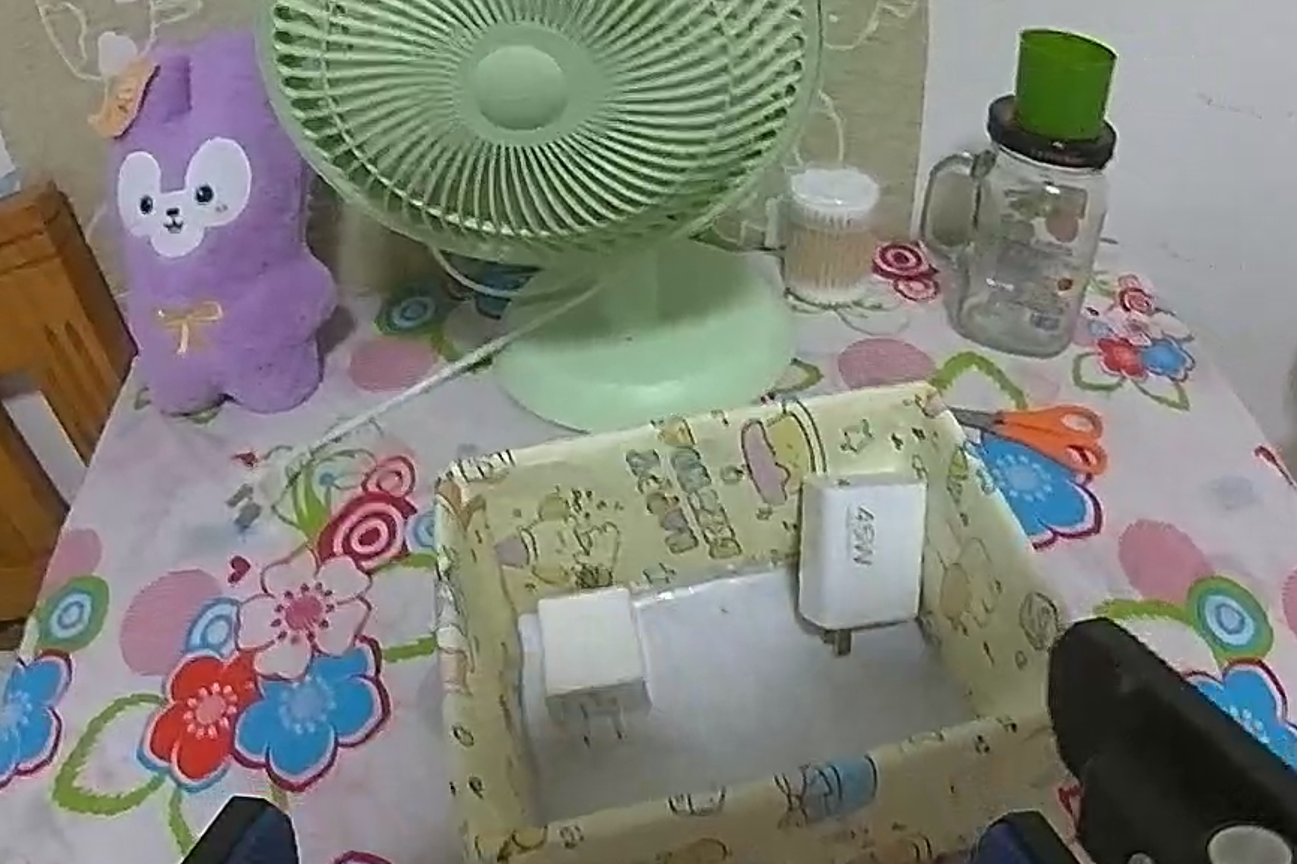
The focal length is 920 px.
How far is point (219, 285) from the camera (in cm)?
45.9
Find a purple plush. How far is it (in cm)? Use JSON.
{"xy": [207, 229], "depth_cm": 44.4}
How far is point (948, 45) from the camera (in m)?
0.492
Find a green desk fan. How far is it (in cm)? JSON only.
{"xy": [544, 110], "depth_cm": 29.9}
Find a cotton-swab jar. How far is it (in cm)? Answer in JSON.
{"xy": [831, 237], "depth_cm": 50.5}
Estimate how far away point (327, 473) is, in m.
0.479
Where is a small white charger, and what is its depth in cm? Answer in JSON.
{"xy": [596, 659], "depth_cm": 35.2}
